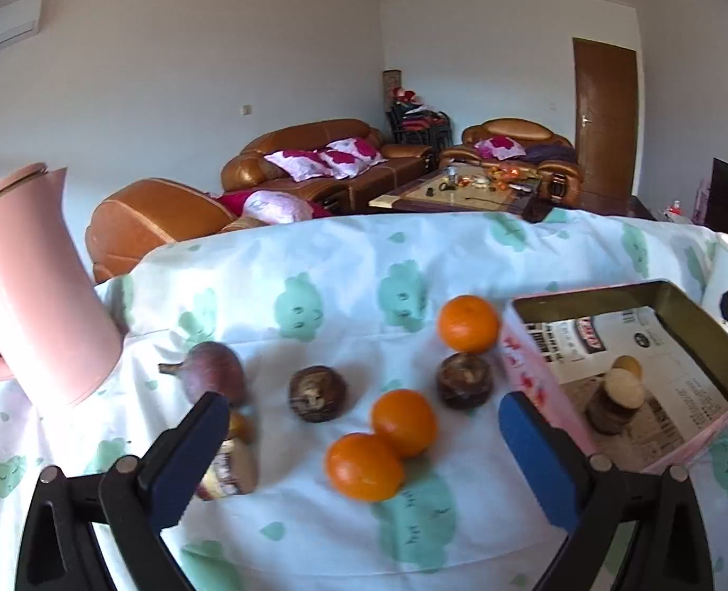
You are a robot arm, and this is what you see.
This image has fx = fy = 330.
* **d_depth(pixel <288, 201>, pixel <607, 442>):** 116 centimetres
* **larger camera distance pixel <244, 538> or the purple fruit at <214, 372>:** The purple fruit at <214, 372>
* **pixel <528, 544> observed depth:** 11 centimetres
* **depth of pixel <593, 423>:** 16 centimetres
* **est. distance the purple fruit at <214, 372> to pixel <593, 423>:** 24 centimetres
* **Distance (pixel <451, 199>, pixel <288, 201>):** 85 centimetres
